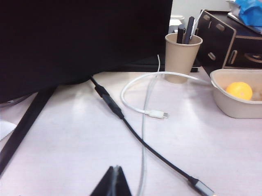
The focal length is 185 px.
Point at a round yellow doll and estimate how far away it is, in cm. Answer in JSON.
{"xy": [239, 91], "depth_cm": 33.3}
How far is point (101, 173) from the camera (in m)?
0.233
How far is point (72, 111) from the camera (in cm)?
32.9
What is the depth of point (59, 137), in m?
0.279
